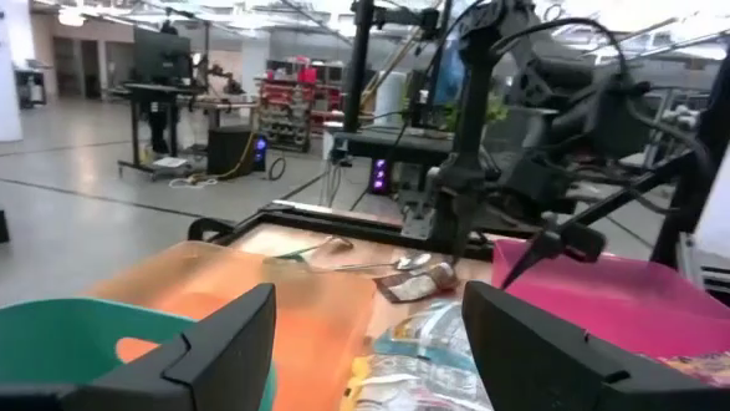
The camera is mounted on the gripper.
(1) how much do i slide the jaws over and up or down so they're lined up on the teal bin near <31, 374>
Options: 202 millimeters right, 117 millimeters up | 202 millimeters right, 117 millimeters down | 202 millimeters left, 117 millimeters down | 202 millimeters left, 117 millimeters up
Solution: 202 millimeters left, 117 millimeters down
(2) Along the line the hand is pointing, how far ahead of the fingertips does the teal bin near <31, 374> lie?
Options: 20 millimeters | 107 millimeters | 61 millimeters | 34 millimeters
Solution: 107 millimeters
